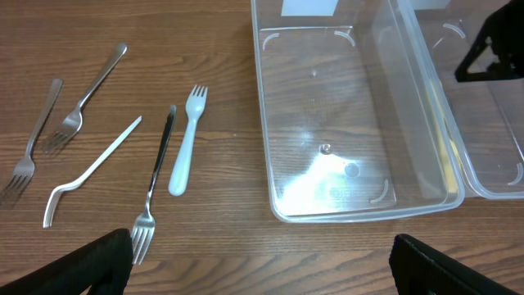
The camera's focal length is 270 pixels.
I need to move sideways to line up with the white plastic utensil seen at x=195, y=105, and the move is 9.2 cm left.
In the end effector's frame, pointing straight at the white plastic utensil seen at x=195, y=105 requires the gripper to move down.
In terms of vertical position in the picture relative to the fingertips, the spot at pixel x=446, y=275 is further down.
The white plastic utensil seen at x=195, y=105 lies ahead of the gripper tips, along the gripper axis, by 28.0 cm.
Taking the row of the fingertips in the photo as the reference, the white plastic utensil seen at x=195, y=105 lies above it.
